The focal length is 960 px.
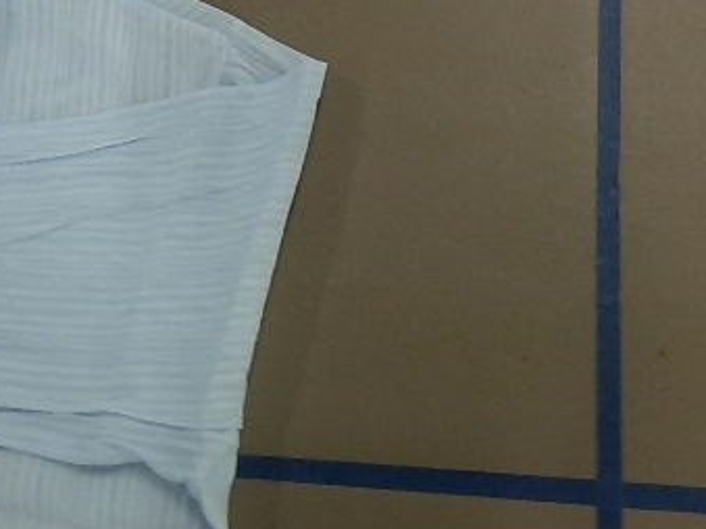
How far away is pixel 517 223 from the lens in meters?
0.42

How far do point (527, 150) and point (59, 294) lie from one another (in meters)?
0.22

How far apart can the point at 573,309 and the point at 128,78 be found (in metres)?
0.23

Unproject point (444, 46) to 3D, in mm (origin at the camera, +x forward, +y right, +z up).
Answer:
(441, 43, 101)

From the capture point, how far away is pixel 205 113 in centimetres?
44.8

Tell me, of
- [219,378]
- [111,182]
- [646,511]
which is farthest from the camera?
[111,182]

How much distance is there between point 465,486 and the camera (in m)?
0.40

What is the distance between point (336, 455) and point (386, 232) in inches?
3.85

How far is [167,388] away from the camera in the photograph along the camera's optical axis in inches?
16.49

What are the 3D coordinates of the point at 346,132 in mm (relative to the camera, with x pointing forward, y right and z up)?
(439, -3, 61)

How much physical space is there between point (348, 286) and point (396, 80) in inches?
3.89

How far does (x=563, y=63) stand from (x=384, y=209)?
0.344ft

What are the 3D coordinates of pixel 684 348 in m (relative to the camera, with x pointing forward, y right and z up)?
(0.400, 0.136, -0.034)

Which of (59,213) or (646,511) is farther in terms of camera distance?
(59,213)

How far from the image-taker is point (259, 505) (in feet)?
1.34

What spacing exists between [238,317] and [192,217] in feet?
0.17

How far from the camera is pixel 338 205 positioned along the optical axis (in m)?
0.43

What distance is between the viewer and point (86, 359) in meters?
0.43

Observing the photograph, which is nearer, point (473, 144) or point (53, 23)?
point (473, 144)

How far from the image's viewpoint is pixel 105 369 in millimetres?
427

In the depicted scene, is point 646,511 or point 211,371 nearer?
point 646,511

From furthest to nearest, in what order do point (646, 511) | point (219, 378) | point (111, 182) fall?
point (111, 182) → point (219, 378) → point (646, 511)

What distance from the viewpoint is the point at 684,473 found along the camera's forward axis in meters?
0.39
